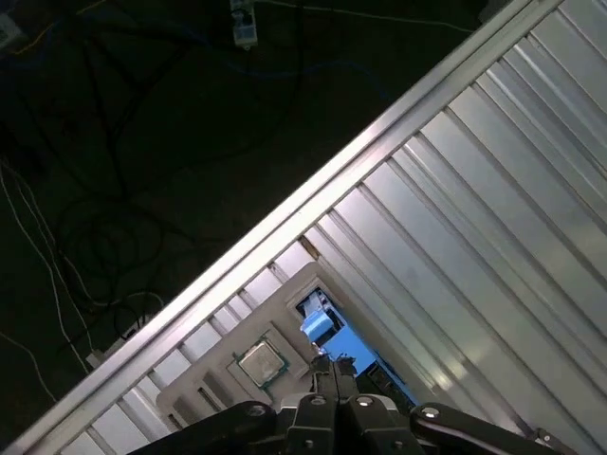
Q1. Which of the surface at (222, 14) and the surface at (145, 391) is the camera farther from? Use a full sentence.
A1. Of the surface at (222, 14) and the surface at (145, 391), the camera is farther from the surface at (222, 14).

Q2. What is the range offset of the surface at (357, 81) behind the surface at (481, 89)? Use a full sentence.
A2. The camera's distance to the surface at (357, 81) is greater than its distance to the surface at (481, 89) by 84.7 centimeters.

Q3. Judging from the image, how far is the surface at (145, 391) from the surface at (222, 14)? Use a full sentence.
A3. The straight-line distance between the surface at (145, 391) and the surface at (222, 14) is 122.2 centimeters.

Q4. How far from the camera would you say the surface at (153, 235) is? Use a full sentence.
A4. The surface at (153, 235) has a depth from the camera of 119.5 centimeters.

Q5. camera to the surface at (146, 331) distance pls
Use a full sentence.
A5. The camera is separated from the surface at (146, 331) by 36.6 centimeters.

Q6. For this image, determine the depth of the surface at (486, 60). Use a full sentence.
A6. The distance from the camera to the surface at (486, 60) is 38.5 centimeters.

